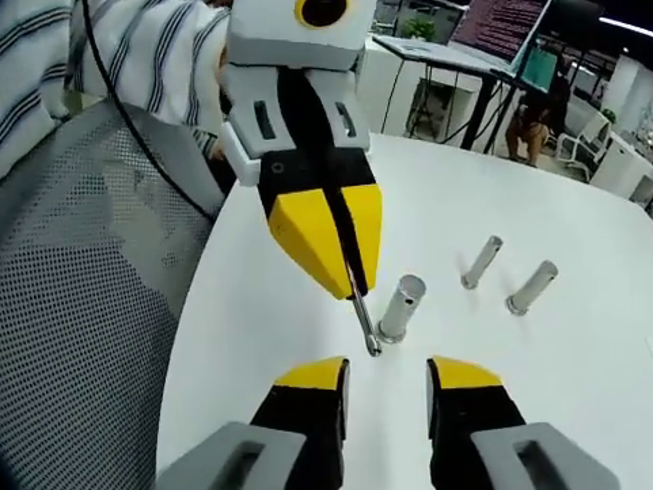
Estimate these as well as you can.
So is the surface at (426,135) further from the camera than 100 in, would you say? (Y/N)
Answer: N.
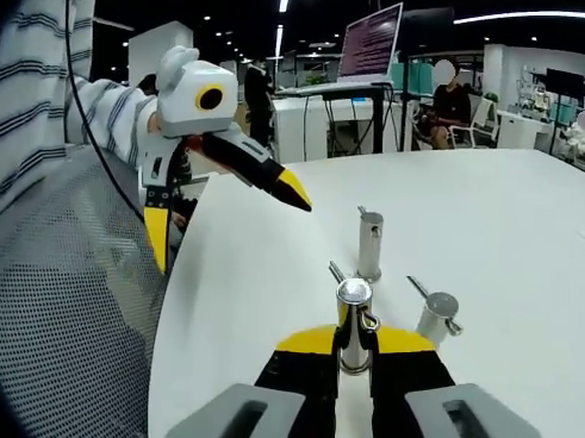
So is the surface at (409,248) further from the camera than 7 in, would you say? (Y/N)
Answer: Y.
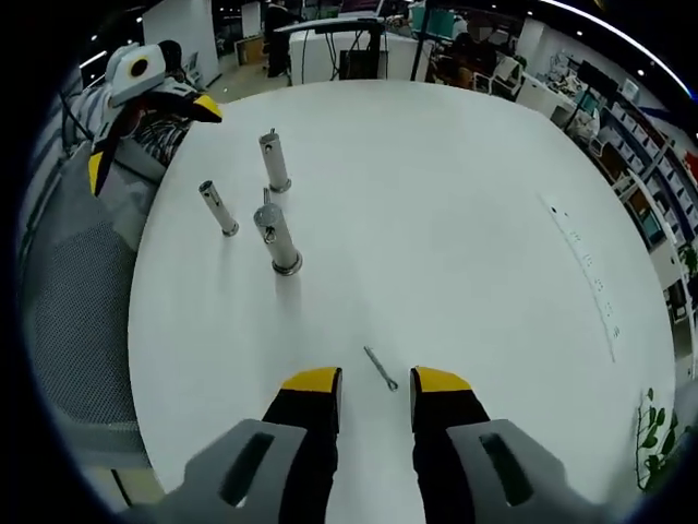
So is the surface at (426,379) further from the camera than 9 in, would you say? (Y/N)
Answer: N.
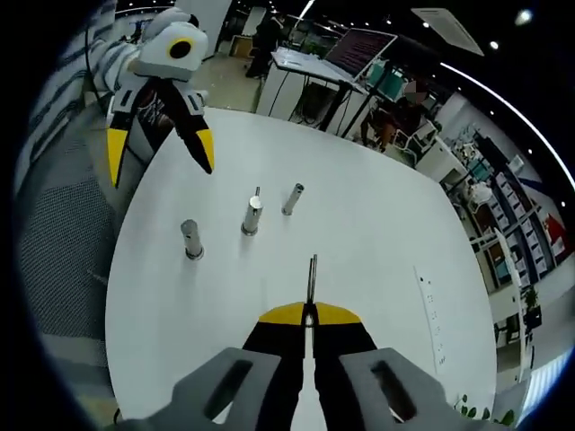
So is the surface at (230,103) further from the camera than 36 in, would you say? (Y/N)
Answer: Y.
